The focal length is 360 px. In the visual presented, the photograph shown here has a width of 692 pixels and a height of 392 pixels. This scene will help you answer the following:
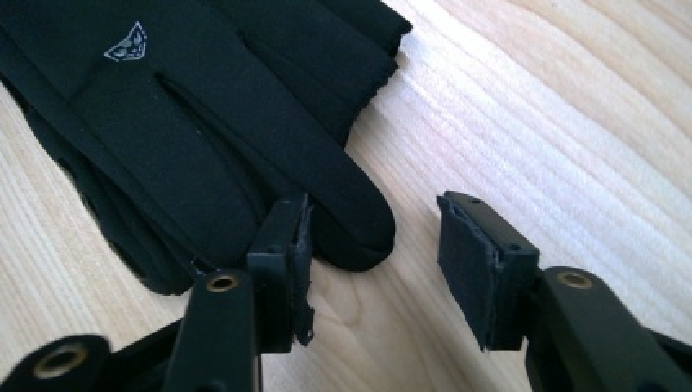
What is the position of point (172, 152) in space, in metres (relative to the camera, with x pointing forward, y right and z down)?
(0.096, -0.047, -0.012)

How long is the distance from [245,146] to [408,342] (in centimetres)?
7.3

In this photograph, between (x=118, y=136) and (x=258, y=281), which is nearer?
(x=258, y=281)

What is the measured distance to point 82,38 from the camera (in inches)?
4.36

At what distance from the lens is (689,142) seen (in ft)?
0.356

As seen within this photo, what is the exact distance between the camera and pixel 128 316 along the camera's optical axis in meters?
0.115

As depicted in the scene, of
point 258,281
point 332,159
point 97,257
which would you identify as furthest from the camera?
point 97,257

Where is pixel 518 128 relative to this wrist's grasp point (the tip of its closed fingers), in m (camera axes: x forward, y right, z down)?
(0.003, 0.047, -0.028)

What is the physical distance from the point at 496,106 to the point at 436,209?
0.040m

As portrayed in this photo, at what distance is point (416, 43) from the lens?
12.5cm

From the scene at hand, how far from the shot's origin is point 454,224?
0.082m

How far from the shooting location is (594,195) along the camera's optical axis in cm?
10.8

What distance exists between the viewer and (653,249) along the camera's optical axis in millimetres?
103

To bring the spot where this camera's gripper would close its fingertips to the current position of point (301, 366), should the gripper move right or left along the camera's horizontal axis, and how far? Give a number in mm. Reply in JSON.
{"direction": "left", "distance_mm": 22}

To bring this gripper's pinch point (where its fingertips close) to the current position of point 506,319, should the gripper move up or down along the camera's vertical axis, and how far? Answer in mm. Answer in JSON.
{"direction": "down", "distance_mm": 18}

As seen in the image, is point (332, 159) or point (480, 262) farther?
point (332, 159)

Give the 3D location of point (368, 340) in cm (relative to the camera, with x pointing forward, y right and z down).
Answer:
(10.6, 0.7, 4.3)

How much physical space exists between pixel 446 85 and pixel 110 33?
110 millimetres

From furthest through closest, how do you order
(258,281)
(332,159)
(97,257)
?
(97,257) > (332,159) > (258,281)

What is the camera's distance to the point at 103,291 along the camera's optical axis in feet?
0.386

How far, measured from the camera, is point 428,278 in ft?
0.354

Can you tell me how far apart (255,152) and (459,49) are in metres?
0.080

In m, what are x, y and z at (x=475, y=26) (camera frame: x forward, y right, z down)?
(0.124, 0.046, -0.059)

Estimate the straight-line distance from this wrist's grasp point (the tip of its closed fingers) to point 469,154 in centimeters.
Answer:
3.7

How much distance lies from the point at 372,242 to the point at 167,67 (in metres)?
0.079

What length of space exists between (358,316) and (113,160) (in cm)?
8.3

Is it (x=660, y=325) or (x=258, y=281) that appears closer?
(x=258, y=281)
